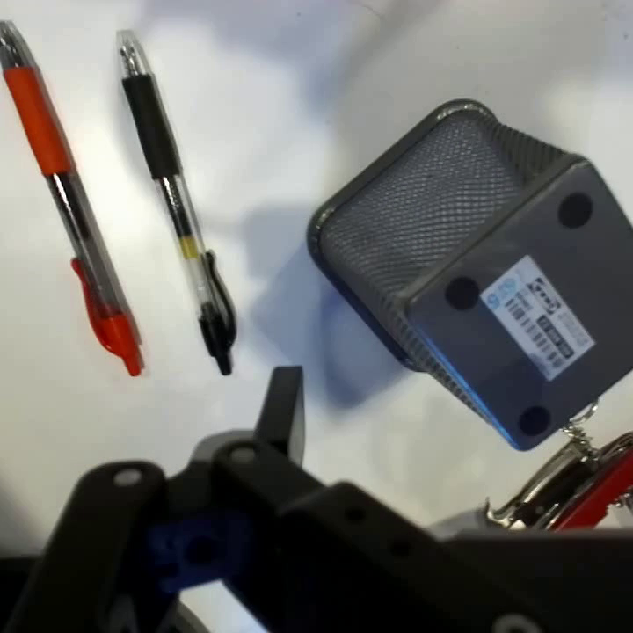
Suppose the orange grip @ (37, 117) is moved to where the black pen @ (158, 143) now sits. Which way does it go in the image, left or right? right
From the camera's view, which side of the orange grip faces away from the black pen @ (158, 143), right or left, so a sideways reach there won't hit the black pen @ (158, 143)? left
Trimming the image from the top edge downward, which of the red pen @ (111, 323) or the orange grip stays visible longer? the red pen
